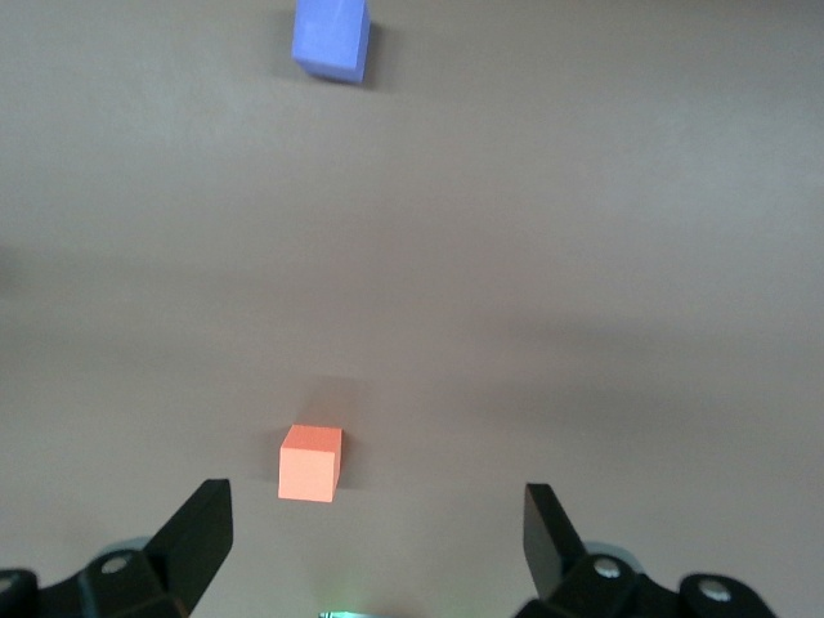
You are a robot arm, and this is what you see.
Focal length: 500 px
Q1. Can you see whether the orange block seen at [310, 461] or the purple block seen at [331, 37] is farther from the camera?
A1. The orange block

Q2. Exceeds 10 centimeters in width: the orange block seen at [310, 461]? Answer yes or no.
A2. No

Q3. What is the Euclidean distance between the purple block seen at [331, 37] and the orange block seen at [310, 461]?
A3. 42.9 centimeters

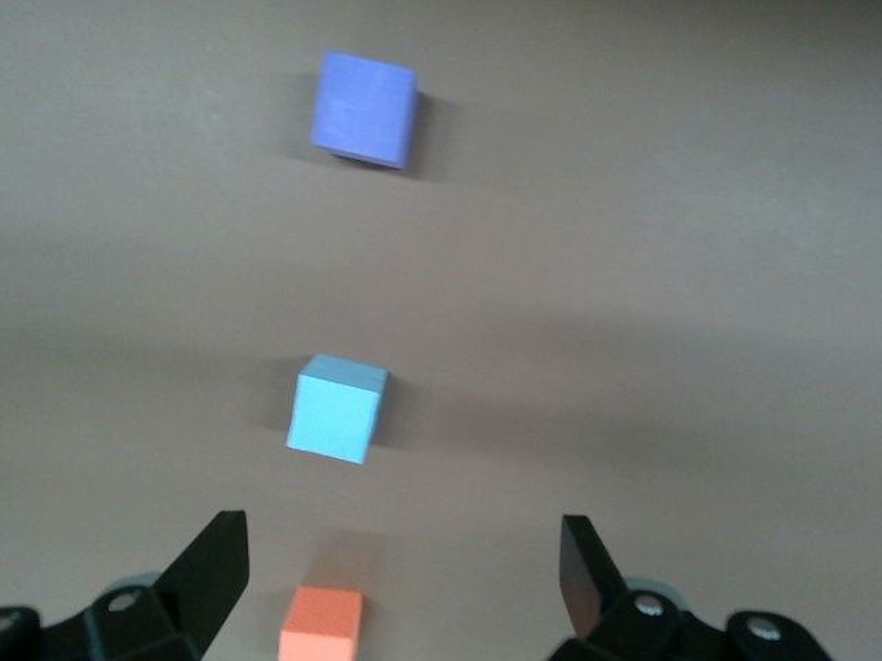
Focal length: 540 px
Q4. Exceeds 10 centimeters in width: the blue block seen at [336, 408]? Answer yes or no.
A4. No

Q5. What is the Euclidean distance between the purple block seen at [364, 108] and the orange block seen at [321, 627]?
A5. 42.4 centimeters

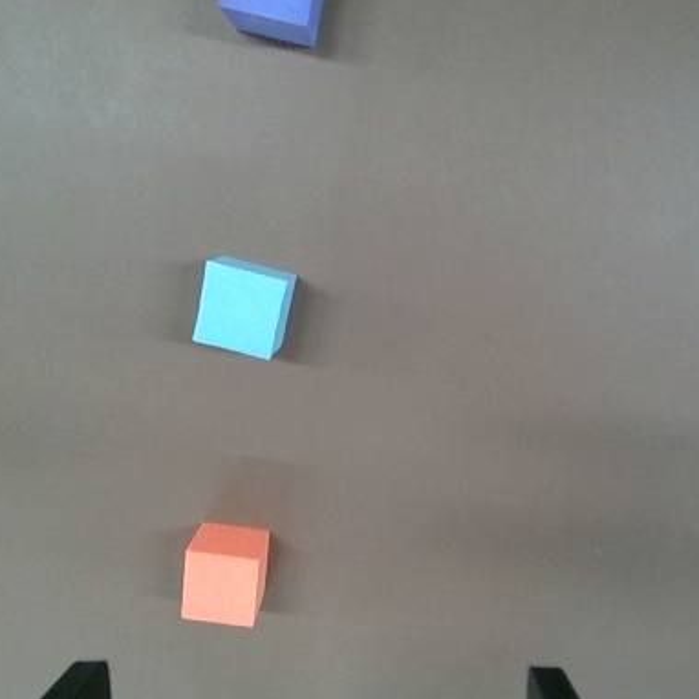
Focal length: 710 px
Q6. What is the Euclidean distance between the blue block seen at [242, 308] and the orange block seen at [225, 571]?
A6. 21.5 centimeters

